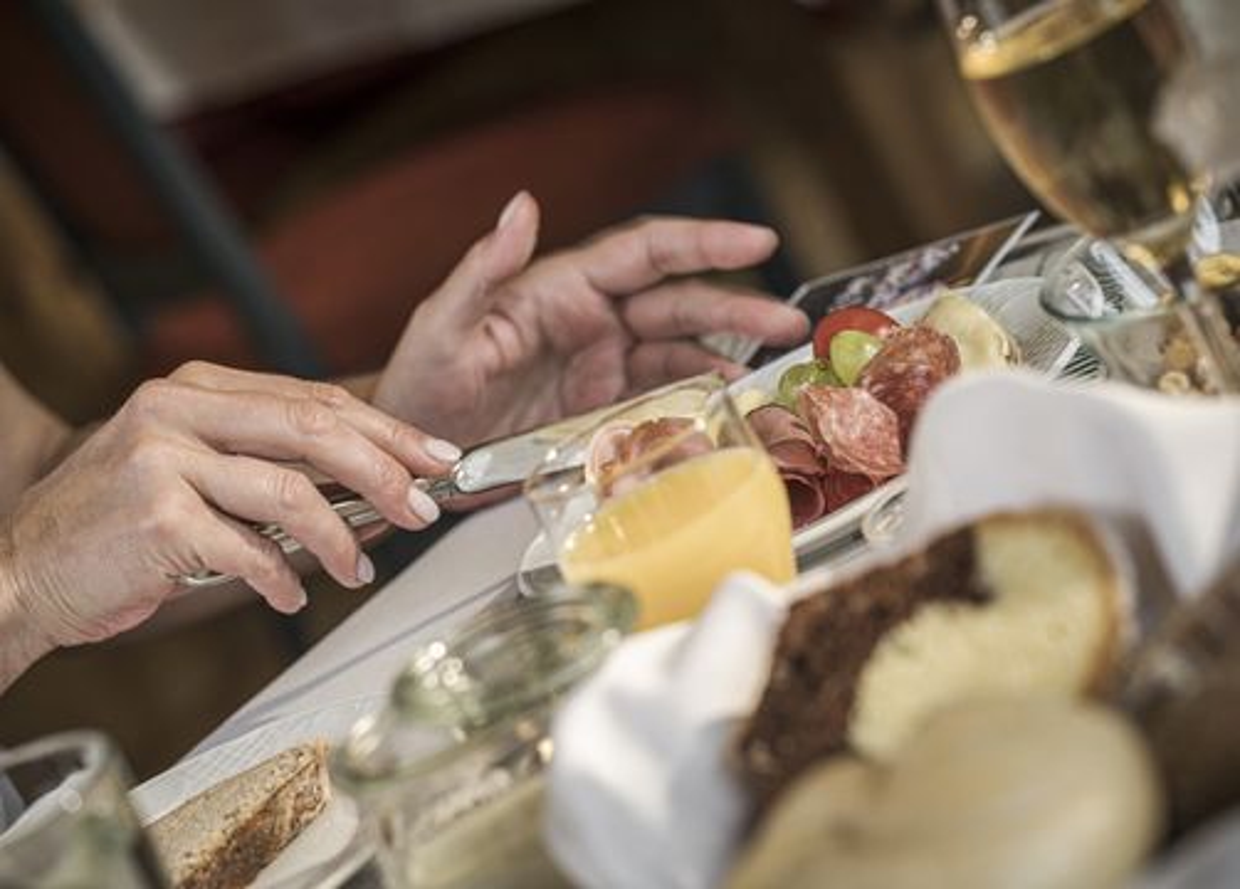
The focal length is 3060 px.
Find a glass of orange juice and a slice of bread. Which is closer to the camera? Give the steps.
Glass of orange juice: at (665, 500), depth ≈ 105.5 cm
Slice of bread: at (937, 638), depth ≈ 83.1 cm
Depths: 83.1 < 105.5
Closer to the camera: slice of bread
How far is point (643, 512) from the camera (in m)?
1.053
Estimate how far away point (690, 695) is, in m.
0.852
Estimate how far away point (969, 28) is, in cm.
97.1
